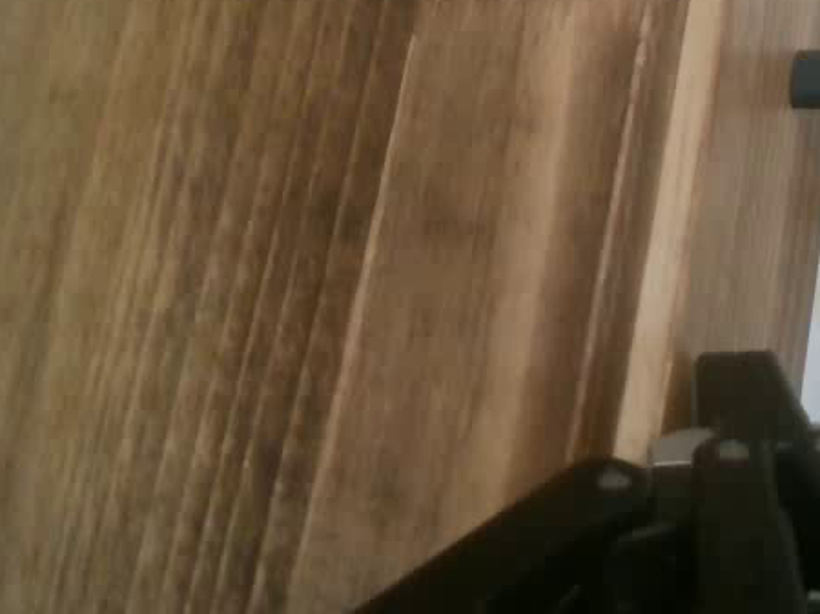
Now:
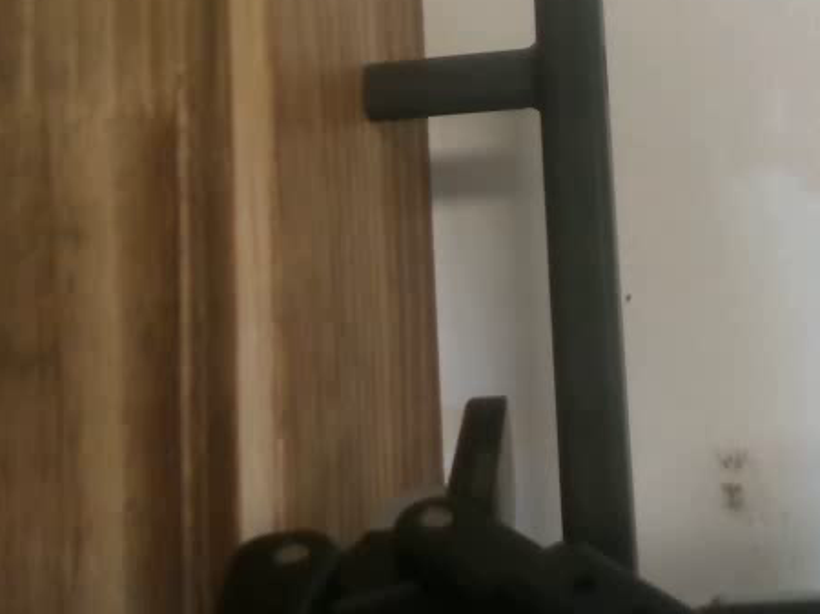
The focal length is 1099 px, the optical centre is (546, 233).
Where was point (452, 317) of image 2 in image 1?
out of view
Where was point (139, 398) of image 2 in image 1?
[555, 279]
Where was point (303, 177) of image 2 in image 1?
[731, 123]
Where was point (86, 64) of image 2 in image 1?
out of view
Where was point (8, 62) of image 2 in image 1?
out of view
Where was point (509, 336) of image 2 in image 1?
out of view
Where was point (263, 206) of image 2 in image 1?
[695, 133]
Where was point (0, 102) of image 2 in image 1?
[487, 2]
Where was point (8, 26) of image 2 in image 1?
out of view
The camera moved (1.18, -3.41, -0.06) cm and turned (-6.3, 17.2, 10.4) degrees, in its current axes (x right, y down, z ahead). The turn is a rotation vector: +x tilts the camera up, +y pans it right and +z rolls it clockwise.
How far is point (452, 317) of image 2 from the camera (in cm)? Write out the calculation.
Same point in image 1: out of view, so can't triangulate
Estimated depth ~ 31.0 cm
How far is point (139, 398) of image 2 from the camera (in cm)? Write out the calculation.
Same point in image 1: (555, 279)
Lens distortion: small
With the camera's turn undone = (555, 279) rotated by (6.3, -17.2, -10.4) degrees = (214, 186)
Parallax in y = 186 - 398 = -212 px
Pixels from centre = 186 - 233 = -47 px
Depth = (focal length * move down - pixels from centre * move ahead) / parallax = (1099 * (-3.41) - (-47) * (-0.06)) / (-212) = (-3747.59 - 2.82) / (-212) = -3750.41 / (-212) = 17.7 cm
